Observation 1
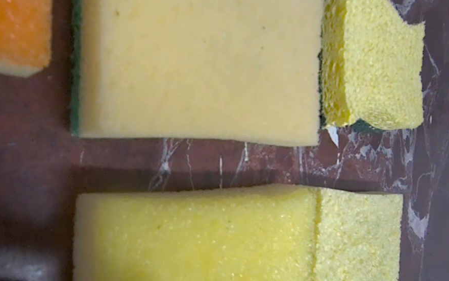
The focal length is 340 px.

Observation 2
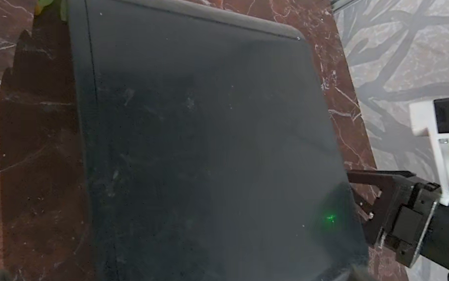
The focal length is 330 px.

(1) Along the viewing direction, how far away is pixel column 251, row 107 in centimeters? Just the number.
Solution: 19.8
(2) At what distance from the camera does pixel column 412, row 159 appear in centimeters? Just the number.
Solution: 74.3
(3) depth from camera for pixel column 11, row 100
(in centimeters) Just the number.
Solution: 26.9
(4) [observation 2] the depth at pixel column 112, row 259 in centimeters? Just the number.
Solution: 12.3
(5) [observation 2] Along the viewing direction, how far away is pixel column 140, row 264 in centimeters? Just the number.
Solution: 13.1
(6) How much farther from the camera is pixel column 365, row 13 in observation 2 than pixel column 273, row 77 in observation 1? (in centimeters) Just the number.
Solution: 65.1
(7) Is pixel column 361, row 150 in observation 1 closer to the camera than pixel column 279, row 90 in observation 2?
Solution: No.
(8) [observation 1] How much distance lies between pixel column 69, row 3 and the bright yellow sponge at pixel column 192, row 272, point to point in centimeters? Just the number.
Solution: 9.0
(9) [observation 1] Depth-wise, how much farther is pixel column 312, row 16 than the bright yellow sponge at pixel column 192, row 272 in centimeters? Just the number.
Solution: 5.3
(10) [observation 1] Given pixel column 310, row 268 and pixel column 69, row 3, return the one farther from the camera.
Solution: pixel column 310, row 268
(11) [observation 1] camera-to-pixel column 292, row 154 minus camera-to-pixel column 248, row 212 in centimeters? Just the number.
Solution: 6.1
